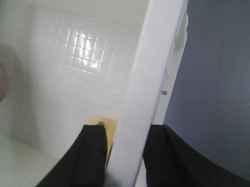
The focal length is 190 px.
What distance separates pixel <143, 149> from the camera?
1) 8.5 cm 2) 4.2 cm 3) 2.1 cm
1
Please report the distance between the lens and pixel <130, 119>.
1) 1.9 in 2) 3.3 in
2
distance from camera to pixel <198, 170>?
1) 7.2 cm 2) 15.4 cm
1
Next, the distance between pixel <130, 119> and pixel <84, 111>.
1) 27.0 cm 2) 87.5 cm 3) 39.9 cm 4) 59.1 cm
1
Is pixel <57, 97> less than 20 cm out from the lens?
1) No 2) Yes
1
